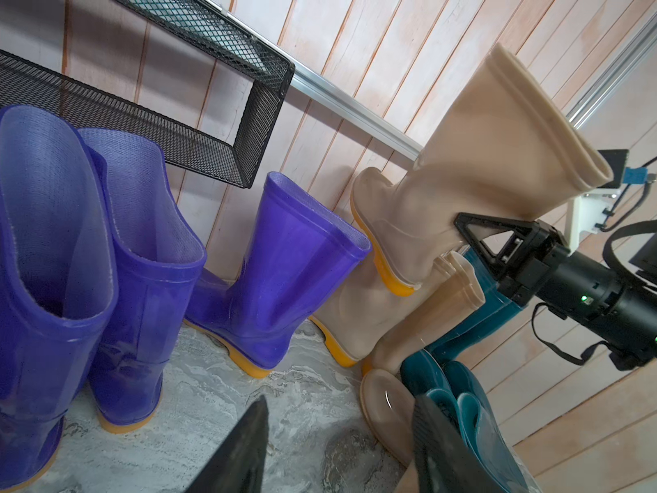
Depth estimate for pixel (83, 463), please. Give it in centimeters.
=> 28.0 cm
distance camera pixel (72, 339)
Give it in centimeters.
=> 13.0 cm
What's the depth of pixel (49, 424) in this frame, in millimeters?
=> 193 mm
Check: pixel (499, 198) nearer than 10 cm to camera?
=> no
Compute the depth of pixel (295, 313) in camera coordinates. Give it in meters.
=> 0.366 m
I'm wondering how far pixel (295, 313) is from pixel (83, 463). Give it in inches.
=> 9.8 in
